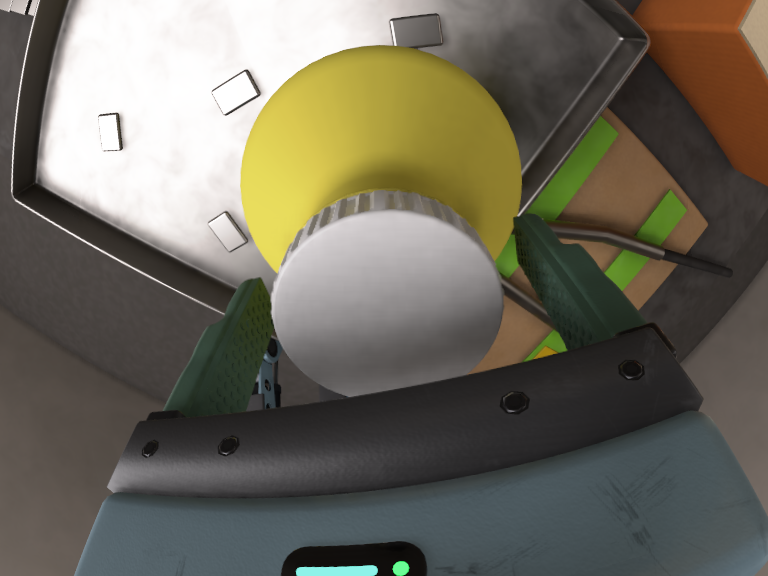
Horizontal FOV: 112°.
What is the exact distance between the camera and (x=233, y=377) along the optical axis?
0.115 meters

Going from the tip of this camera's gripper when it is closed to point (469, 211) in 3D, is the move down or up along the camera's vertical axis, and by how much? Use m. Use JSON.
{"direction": "up", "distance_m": 0.023}

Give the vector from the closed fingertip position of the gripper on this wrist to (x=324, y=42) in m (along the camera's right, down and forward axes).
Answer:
(-0.067, -0.263, 0.218)

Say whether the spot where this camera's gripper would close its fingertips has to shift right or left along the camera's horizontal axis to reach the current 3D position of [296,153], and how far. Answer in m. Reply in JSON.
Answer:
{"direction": "left", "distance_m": 0.038}

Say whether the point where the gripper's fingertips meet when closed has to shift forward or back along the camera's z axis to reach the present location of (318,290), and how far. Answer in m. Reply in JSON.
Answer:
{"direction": "back", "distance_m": 0.050}

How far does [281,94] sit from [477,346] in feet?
0.476

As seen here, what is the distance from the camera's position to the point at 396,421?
61mm

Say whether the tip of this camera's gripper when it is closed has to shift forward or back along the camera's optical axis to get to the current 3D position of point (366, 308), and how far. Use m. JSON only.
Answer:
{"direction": "back", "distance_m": 0.047}

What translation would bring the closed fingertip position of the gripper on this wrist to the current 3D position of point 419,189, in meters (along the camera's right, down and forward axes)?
(0.010, -0.024, -0.031)

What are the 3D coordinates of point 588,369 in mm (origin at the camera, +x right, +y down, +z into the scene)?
(34, 13, 58)

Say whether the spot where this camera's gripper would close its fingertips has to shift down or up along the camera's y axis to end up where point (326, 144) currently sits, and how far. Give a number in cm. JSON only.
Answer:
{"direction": "up", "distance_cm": 4.9}

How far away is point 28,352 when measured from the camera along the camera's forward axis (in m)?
1.466

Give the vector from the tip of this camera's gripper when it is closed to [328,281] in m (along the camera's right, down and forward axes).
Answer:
(-0.016, 0.006, -0.052)

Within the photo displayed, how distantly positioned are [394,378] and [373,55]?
141mm

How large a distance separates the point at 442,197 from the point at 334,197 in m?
0.037

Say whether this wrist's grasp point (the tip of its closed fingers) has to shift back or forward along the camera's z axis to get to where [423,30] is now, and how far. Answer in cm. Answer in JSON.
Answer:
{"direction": "forward", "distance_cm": 20.3}

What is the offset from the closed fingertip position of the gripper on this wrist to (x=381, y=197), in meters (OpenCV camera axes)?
(-0.002, -0.015, -0.054)

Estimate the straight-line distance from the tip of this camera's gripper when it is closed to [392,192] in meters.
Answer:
0.051

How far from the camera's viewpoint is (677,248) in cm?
54.7

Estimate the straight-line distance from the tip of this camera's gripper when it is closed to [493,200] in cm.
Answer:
6.0
